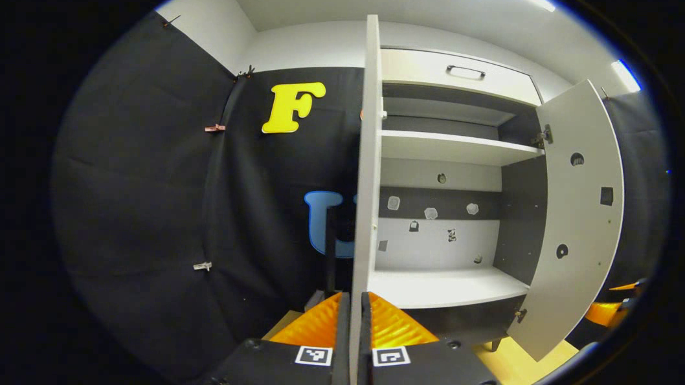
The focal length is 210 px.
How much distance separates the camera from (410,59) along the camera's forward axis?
89 mm

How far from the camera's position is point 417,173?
150mm

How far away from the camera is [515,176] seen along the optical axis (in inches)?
4.40

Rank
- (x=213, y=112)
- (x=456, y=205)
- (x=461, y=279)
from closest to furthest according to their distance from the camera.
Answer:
(x=461, y=279)
(x=456, y=205)
(x=213, y=112)

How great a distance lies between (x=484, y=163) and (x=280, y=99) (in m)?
0.197

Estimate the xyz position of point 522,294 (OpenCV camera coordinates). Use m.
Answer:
(0.105, 0.069, 0.073)

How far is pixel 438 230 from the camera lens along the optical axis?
0.476 feet

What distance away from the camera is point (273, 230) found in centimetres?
18.5

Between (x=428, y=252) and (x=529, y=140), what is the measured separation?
0.121m

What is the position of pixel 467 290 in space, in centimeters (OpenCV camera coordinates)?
(7.2, 6.7, 9.5)

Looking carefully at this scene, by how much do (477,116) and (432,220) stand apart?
0.319ft

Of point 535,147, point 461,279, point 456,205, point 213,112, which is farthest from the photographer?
point 213,112

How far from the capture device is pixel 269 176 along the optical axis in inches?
7.32

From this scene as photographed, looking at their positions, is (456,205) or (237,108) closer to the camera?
(456,205)

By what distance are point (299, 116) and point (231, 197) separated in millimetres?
109

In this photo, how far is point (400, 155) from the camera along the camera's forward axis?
141mm

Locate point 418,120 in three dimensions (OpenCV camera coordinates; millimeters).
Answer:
(57, -64, 146)

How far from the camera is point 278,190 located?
18.5cm

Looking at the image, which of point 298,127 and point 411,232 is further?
point 298,127

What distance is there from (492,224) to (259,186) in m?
0.207

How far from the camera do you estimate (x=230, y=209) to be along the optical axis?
185mm

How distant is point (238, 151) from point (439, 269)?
0.715ft

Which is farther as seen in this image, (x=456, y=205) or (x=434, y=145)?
(x=456, y=205)
